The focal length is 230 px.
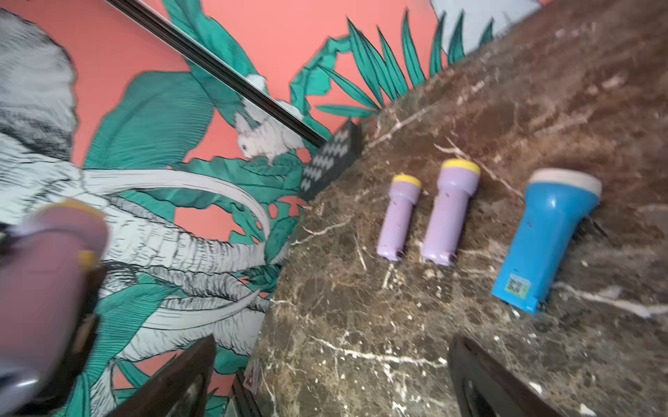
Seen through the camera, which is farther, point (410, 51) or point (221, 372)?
point (221, 372)

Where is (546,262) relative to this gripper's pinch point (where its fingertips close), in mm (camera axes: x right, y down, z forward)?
(182, -13, 102)

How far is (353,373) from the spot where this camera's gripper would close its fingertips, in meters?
0.303

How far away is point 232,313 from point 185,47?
0.702 metres

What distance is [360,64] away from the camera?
1.778ft

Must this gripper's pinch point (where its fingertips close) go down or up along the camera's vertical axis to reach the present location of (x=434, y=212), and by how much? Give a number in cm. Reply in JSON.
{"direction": "up", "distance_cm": 5.3}

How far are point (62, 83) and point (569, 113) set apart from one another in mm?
912

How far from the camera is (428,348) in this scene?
274 mm

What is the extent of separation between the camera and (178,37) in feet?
2.059

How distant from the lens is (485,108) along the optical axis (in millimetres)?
340

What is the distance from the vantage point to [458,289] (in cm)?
27.2

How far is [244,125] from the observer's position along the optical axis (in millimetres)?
727

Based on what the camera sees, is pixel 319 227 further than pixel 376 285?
Yes

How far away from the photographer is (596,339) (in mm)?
178

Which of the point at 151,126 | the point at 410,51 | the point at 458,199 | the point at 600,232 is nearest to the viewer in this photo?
the point at 600,232

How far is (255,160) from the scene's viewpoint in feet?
2.411

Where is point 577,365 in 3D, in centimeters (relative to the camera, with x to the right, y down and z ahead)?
(19.0, 10.9, 18.0)

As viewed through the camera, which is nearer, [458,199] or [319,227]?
[458,199]

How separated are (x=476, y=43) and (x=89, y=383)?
40.39 inches

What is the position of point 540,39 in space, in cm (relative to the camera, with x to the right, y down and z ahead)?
(28.0, -21.9, 31.2)

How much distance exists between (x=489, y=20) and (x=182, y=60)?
0.737m

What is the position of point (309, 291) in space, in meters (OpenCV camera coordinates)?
(-0.048, 0.162, 0.531)

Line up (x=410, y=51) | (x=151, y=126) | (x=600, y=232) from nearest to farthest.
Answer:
1. (x=600, y=232)
2. (x=410, y=51)
3. (x=151, y=126)

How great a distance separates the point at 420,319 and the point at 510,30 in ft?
1.399

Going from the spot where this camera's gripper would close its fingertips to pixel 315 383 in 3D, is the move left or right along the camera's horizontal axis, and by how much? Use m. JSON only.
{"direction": "left", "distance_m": 0.027}

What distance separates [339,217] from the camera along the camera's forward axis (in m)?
0.552

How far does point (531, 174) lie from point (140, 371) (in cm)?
83.9
